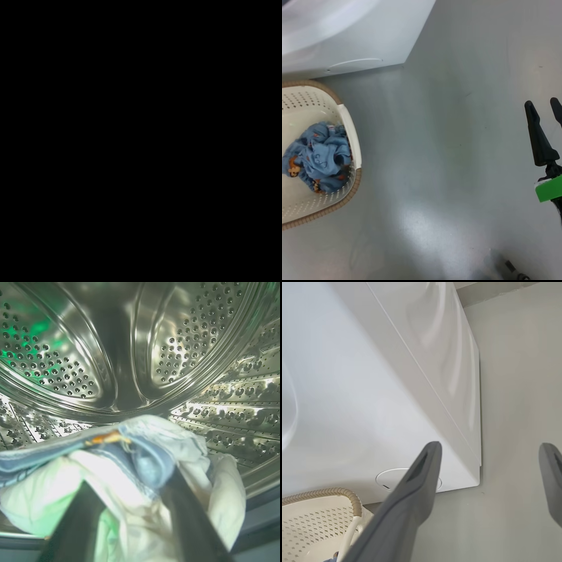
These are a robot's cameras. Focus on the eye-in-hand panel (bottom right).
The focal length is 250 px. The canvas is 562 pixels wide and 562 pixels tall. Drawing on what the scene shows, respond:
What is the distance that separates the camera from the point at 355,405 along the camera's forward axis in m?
0.264

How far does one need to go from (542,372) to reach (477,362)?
147 mm

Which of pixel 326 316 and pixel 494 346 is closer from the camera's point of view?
pixel 326 316

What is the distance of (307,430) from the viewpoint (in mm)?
311

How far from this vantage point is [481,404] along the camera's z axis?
1.621 feet

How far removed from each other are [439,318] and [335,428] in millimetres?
207

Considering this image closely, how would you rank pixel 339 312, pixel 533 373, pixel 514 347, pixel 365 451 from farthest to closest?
pixel 514 347
pixel 533 373
pixel 365 451
pixel 339 312

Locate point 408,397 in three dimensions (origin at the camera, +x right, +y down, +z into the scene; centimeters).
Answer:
(-1.2, -2.4, 24.4)

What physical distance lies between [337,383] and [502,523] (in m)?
0.285

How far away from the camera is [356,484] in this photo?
42.2 cm

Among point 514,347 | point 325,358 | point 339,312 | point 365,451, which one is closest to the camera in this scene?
point 339,312

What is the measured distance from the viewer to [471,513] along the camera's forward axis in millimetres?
388

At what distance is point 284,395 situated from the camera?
0.279 meters

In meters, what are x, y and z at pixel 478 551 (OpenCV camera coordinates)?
(0.079, 0.184, 0.351)

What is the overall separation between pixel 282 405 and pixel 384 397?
11.6cm

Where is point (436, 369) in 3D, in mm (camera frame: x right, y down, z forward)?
(19, -66, 314)

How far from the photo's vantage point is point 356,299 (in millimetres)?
195

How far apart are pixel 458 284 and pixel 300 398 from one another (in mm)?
636

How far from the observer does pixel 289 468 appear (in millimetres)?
395

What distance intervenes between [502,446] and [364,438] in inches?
9.11

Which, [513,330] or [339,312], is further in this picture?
[513,330]

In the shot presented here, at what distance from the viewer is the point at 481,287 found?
68.3 cm

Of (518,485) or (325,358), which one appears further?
(518,485)
